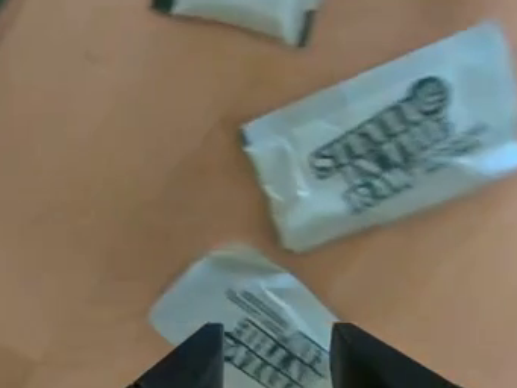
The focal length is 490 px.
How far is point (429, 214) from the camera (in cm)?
12.2
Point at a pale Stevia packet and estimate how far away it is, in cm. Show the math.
Pixel: (402, 138)
Edge pixels: (366, 74), (422, 209)
Span in pixels = √((422 − 366)² + (209 − 74)²) = 146 px
Physical span ≈ 3.6 cm
Distance from the camera = focal length × physical span / span in pixels = 490 × 3.6 / 146 = 12.1 cm
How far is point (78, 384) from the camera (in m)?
0.131
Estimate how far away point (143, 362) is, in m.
0.130
